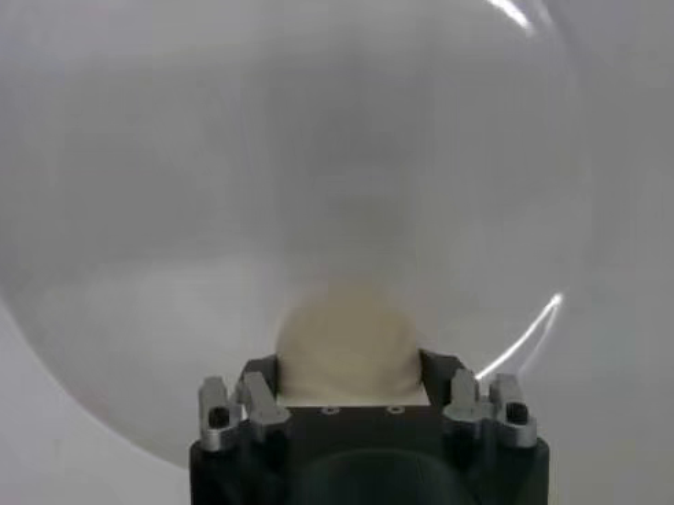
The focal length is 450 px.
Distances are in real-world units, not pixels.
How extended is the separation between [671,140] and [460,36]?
15.9 centimetres

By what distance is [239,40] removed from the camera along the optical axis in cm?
23.3

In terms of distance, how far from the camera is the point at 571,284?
27.9 cm

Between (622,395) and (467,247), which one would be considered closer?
(467,247)

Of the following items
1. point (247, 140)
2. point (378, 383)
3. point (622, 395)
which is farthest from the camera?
point (622, 395)

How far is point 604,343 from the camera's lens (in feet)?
0.97

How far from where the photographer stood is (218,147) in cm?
23.9

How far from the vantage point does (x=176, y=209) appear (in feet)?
0.78

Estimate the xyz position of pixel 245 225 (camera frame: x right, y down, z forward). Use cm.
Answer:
(-5.0, -1.4, 24.5)

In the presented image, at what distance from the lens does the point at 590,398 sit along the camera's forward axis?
0.30 metres

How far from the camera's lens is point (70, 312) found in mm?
233

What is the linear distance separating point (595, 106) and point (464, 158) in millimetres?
94

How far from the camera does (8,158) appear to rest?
215mm

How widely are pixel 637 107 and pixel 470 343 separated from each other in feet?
0.59

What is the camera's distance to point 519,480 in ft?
0.43

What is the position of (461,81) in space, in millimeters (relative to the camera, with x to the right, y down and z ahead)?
(70, -95, 254)

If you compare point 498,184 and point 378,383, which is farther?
point 498,184

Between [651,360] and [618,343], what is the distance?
30mm

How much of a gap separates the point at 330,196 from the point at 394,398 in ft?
0.36

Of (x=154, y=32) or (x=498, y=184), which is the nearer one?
(x=154, y=32)

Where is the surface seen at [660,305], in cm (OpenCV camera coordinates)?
(21.5, 3.5, 30.0)

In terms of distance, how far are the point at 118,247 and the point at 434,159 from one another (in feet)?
0.58

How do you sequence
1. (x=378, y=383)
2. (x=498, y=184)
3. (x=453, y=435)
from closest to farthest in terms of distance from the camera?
1. (x=453, y=435)
2. (x=378, y=383)
3. (x=498, y=184)
